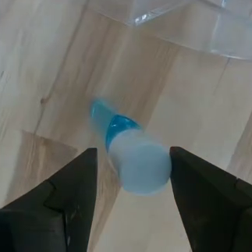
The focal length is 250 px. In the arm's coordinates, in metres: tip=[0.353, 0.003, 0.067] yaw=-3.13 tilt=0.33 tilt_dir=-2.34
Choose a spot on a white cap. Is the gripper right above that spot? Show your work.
White cap: at (139, 167)
Spot straight below the gripper: (136, 158)
Offset right in the image ≈ -0.003 m
Offset up in the image ≈ -0.001 m
Image right, in the arm's axes = (cos(yaw), sin(yaw)) = (cos(-3.13), sin(-3.13)) = (-1.000, -0.012)
Image up, in the arm's axes = (-sin(yaw), cos(yaw)) = (0.012, -1.000)
Move = offset right * image right + offset up * image up = -0.003 * (-1.000, -0.012) + (-0.001) * (0.012, -1.000) = (0.003, 0.001) m
Target = tip + move = (0.353, 0.003) + (0.003, 0.001) = (0.356, 0.004) m
Length of the move = sqrt(0.003^2 + 0.001^2) = 0.003 m
Lined up (within 0.02 m)? 0.003 < 0.02, so yes
